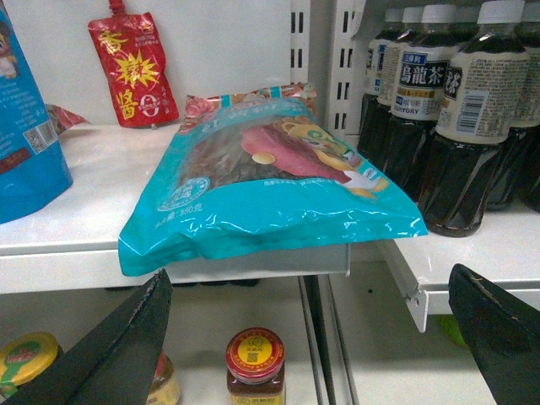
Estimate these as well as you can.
Determine the vertical component, in the gripper camera image, of the bottle near <486, 72>'s offset from the gripper's pointing line.
(A) down: 30 mm
(B) up: 30 mm
-> B
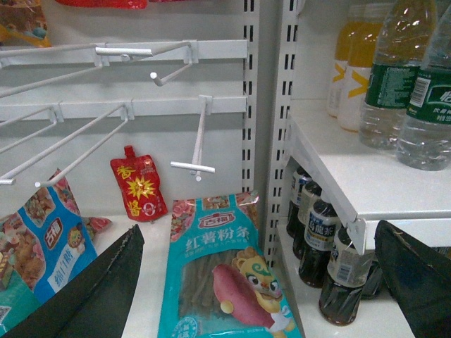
Determine the vertical component, in the gripper camera image, of the teal snack bag near <223, 290>'s offset from the gripper's pointing line.
(A) down: 297 mm
(B) up: 297 mm
-> A
